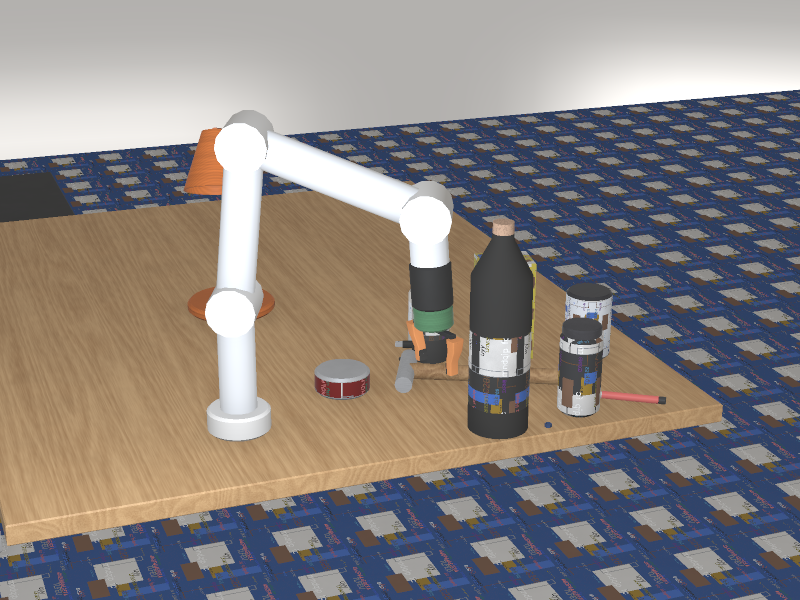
Please tell me how long the jar is. -> 0.5ft
In the real world, how wide is the bottle @ 500,338? -> 0.3ft
How much is the distance from the can @ 342,379 to the marker @ 633,397? -> 1.4ft
In the real world, how wide is the jar? -> 0.2ft
What is the maximum extent of the bottle @ 500,338? -> 1.0ft
